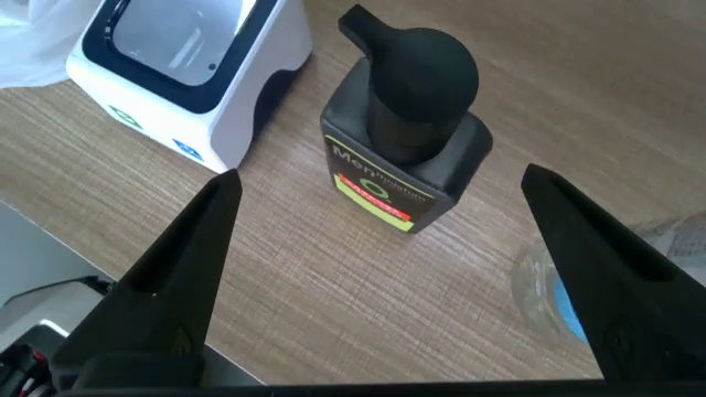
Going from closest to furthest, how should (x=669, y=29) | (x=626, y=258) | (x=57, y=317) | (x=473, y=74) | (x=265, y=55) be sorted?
(x=626, y=258), (x=473, y=74), (x=265, y=55), (x=669, y=29), (x=57, y=317)

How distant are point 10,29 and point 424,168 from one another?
0.26 metres

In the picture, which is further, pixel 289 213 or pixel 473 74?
pixel 289 213

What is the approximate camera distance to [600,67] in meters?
0.26

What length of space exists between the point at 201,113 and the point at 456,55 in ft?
0.43

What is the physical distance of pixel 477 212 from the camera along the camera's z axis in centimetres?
23.1

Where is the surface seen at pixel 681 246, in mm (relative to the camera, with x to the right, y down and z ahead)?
(108, 17, 117)

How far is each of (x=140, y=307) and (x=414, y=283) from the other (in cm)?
17.2

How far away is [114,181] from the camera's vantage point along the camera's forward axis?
0.23m

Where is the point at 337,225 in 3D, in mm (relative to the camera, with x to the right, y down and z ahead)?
(-10, 19, 227)

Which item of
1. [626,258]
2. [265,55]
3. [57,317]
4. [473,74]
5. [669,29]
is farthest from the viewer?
[57,317]

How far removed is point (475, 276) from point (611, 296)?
148mm

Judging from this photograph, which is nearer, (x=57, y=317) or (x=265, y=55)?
(x=265, y=55)

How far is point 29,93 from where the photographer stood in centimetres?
24.3

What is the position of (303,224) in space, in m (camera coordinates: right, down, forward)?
(-0.031, 0.018, 0.227)

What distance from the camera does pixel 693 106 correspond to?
0.25 meters

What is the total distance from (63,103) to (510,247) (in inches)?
12.31

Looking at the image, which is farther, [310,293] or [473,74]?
[310,293]

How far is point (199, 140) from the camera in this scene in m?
0.19

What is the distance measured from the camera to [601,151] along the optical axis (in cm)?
24.2

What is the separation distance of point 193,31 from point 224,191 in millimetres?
126

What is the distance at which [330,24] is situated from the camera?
0.856 ft

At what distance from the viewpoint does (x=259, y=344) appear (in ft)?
0.69
